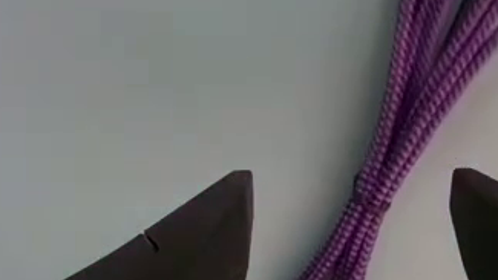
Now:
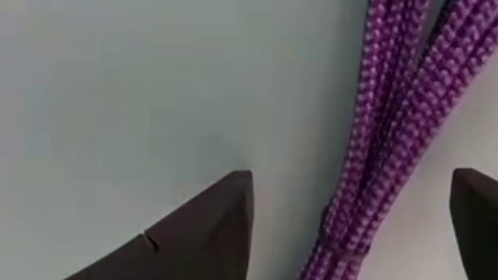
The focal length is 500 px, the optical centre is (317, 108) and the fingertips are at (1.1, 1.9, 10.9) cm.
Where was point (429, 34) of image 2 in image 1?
[441, 44]
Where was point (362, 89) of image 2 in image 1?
[390, 85]
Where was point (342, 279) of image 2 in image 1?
[368, 229]
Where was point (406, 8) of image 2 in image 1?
[425, 25]
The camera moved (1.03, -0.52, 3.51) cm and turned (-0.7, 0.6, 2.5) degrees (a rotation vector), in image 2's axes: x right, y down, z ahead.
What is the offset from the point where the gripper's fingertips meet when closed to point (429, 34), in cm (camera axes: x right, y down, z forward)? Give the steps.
Same point in image 1: (441, 44)
Lens distortion: small
Without the rotation = (441, 44) rotated by (0.7, -0.6, -2.5) degrees = (433, 33)
Shift in x = 433 - 429 = 4 px, too small to triangulate
Estimated depth ≈ 10.1 cm
Right of the camera = (x - centre x) × depth / focal length = (429 - 317) × 10.1 / 500 = 2.3 cm
Down from the camera = (y - centre y) × depth / focal length = (34 - 108) × 10.1 / 500 = -1.5 cm
From the fingertips = (right, down, depth) - fingertips = (2.3, -1.5, 10.1) - (1.1, 1.9, 10.9) = (1.2, -3.4, -0.8) cm
If I closed now, would that point be between the fingertips? no
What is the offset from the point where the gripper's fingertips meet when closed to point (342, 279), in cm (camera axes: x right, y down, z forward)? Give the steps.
Same point in image 1: (368, 229)
Lens distortion: small
Without the rotation = (368, 229) rotated by (0.7, -0.6, -2.5) degrees = (368, 220)
Shift in y = 220 - 279 = -59 px
Pixels from centre = 220 - 108 = 112 px
Depth = (focal length × move down - pixels from centre × move ahead) / shift = (500 × (-0.52) - 112 × 3.51) / (-59) = (-260 - 393.12) / (-59) = -653.12 / (-59) = 11.1 cm
Right of the camera = (x - centre x) × depth / focal length = (342 - 317) × 11.1 / 500 = 0.6 cm
Down from the camera = (y - centre y) × depth / focal length = (279 - 108) × 11.1 / 500 = 3.8 cm
From the fingertips = (right, down, depth) - fingertips = (0.6, 3.8, 11.1) - (1.1, 1.9, 10.9) = (-0.5, 1.9, 0.2) cm
If I closed now, would that point be between the fingertips? no
